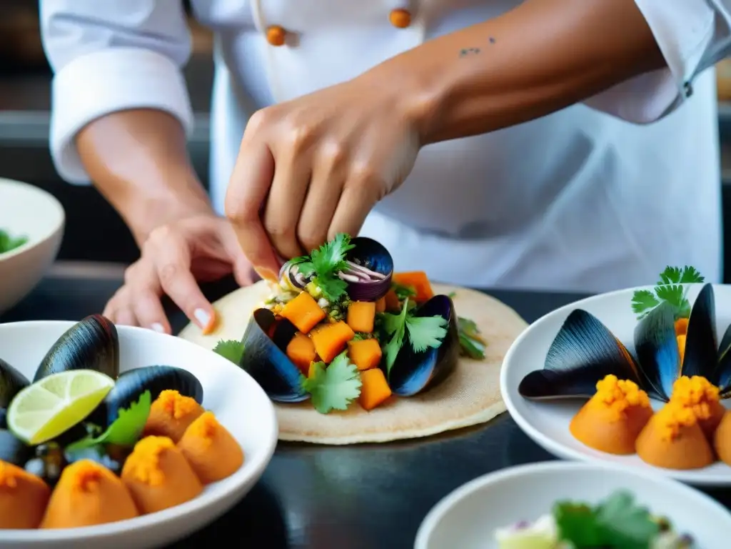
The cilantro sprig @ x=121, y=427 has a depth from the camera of 70.3 centimetres.
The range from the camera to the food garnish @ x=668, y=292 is 83.4 centimetres.
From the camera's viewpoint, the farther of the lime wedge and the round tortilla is the round tortilla.
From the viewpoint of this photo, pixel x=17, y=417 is 70.7 centimetres away.
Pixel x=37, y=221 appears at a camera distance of 104.4 centimetres.
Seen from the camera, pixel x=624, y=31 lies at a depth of 89.9 centimetres.
